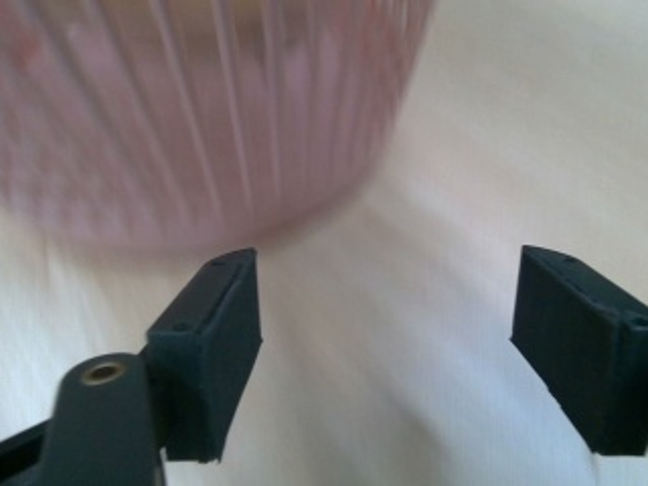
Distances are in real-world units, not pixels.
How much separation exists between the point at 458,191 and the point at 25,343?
0.170m

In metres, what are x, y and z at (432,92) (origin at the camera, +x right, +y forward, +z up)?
(0.058, 0.229, 0.080)

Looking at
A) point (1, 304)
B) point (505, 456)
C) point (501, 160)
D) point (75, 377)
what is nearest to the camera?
point (75, 377)

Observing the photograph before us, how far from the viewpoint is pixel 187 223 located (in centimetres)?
15.2

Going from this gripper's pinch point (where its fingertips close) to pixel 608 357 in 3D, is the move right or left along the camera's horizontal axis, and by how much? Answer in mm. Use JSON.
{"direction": "right", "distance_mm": 30}

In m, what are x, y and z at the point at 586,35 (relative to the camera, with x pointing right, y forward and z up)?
(0.166, 0.266, 0.131)

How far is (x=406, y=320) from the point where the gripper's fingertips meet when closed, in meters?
0.048

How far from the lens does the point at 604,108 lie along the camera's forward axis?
0.224 meters

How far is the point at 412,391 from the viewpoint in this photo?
5.48 inches

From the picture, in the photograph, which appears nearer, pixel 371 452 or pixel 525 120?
pixel 371 452

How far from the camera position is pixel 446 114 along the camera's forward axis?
8.63 inches

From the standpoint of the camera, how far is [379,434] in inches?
5.19

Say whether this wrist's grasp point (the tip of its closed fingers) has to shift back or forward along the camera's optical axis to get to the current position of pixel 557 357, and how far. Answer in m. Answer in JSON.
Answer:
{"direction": "back", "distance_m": 0.029}

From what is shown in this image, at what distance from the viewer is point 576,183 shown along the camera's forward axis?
192 mm

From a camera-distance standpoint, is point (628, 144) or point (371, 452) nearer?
point (371, 452)

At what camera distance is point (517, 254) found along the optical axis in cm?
16.9

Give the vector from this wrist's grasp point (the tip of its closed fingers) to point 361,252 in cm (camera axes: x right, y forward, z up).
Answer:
(-0.1, 5.8, 0.3)

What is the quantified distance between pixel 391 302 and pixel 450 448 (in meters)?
0.051

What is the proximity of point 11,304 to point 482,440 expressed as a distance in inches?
6.41

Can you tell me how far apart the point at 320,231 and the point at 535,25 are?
8.48 inches

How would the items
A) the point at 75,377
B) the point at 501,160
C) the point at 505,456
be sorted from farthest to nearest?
the point at 501,160, the point at 505,456, the point at 75,377

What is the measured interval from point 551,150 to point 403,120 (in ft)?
0.237

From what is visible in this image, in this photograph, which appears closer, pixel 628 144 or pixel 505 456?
pixel 505 456

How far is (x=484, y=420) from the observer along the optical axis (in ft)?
0.439

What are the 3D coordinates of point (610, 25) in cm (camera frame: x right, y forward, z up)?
(18.7, 27.5, 14.3)

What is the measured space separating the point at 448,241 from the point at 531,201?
0.046 m

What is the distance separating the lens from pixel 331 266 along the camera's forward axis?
16.6 cm
